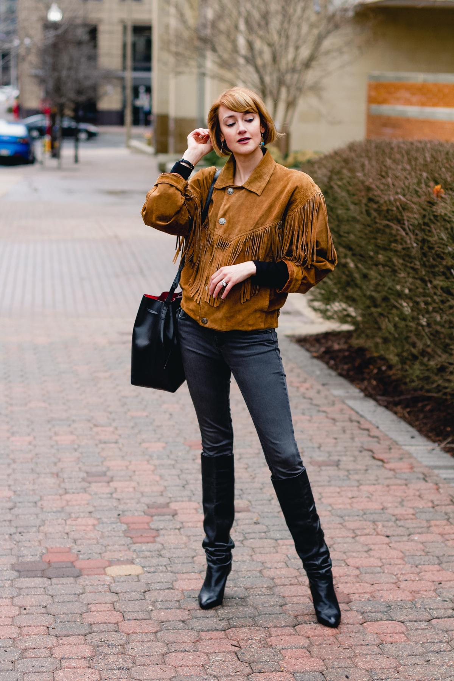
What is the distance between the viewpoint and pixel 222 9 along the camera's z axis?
1666cm

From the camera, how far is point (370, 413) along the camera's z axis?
244 inches

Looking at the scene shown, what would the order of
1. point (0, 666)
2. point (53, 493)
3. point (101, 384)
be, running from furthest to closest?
point (101, 384) > point (53, 493) > point (0, 666)

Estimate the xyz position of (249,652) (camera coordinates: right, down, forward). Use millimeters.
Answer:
(82, 1135, 3102)

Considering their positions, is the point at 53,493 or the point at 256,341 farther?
the point at 53,493

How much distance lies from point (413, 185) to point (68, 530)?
10.3ft

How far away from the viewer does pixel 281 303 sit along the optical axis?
321 cm

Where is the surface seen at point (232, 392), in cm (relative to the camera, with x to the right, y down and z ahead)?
(4, 41, 672)

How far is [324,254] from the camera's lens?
313 centimetres

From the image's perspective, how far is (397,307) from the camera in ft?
19.8

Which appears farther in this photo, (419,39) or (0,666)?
(419,39)

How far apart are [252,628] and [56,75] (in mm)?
30929

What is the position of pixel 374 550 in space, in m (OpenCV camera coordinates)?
(0.69, 0.98, 3.98)

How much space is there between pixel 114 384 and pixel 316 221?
3928 mm

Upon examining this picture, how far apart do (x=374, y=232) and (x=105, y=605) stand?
148 inches

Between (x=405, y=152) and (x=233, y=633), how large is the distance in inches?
178

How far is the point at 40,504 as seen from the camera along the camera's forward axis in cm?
441

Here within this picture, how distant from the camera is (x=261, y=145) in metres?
3.14

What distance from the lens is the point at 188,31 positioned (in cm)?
1903

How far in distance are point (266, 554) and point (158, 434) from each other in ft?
6.03

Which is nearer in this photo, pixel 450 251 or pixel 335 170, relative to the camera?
pixel 450 251

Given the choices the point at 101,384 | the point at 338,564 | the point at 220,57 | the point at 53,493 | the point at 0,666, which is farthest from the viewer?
the point at 220,57

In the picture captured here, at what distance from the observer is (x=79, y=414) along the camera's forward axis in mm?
5961
